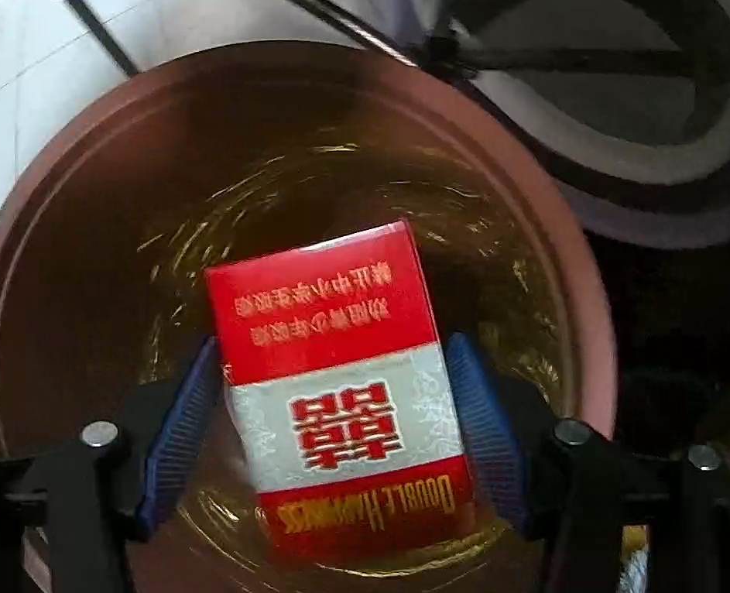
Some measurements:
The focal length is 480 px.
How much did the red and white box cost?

Can't tell from the photo

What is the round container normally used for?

Holding things, such as rubbish

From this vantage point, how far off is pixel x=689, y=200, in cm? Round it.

It's roughly 30 cm from the lens.

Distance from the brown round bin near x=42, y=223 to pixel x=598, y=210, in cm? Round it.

My estimate is 34 cm.

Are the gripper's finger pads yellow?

No, they are blue.

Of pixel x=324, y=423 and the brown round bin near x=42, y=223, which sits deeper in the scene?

The brown round bin near x=42, y=223 is further away.

